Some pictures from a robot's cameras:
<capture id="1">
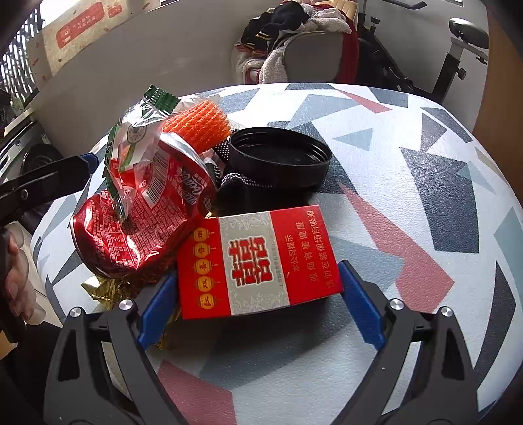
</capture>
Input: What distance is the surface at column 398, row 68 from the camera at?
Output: Close to 616 millimeters.
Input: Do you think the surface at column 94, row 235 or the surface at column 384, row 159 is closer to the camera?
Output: That's the surface at column 94, row 235.
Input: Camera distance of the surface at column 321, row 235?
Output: 111 millimeters or so.
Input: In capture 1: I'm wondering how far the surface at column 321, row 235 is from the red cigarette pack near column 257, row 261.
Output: I'd say 40 millimeters.
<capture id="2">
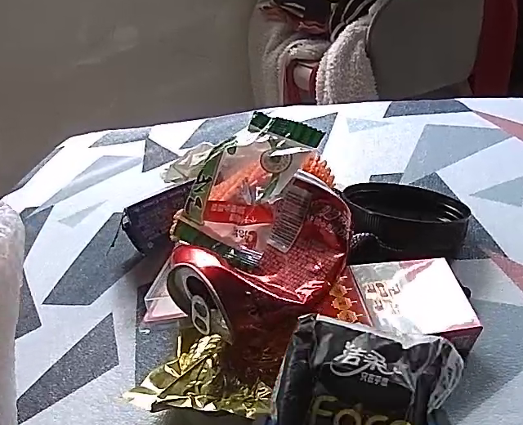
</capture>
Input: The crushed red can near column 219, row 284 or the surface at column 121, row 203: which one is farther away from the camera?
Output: I think the surface at column 121, row 203.
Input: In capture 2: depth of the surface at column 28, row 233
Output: 559 millimeters from the camera.
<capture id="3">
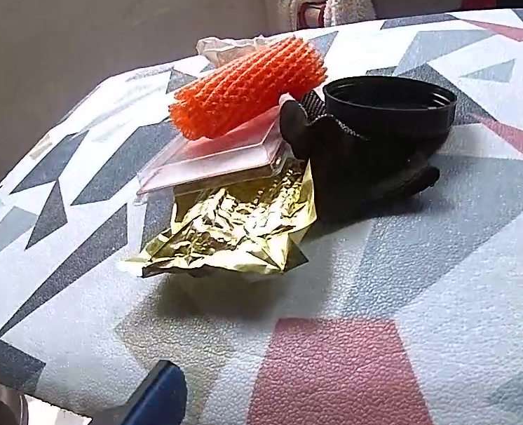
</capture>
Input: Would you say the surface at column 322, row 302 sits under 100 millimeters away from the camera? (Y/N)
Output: N
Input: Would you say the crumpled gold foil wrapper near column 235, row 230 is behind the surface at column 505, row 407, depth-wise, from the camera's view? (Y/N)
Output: Y
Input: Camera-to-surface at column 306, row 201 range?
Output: That's 225 millimeters.
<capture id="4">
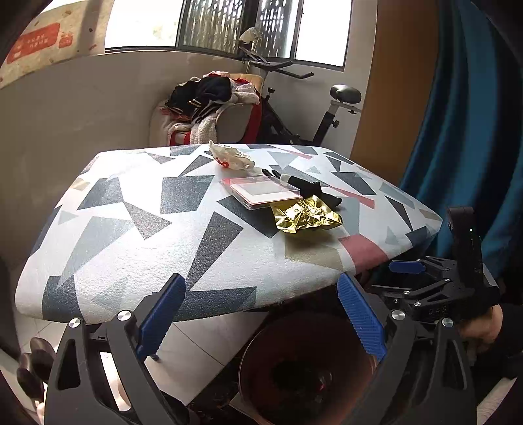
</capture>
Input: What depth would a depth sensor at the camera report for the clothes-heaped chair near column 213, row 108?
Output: The clothes-heaped chair near column 213, row 108 sits about 913 millimeters away.
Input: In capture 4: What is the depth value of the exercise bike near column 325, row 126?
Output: About 1134 millimeters from the camera.
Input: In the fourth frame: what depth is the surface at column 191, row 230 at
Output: Roughly 283 millimeters from the viewpoint.
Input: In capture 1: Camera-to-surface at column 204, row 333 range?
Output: Looks like 112 millimeters.
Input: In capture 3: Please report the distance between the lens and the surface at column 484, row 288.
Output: The depth is 169 millimeters.
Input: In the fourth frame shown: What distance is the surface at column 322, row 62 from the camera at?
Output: 1246 millimeters, roughly.
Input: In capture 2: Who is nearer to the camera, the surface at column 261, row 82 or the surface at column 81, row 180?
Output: The surface at column 81, row 180 sits closer.
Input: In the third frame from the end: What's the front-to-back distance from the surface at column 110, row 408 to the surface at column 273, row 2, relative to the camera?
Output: Around 913 millimeters deeper.
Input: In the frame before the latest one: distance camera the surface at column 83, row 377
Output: The depth is 222 millimeters.
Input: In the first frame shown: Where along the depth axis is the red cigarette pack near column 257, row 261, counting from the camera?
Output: Estimated at 101 millimeters.
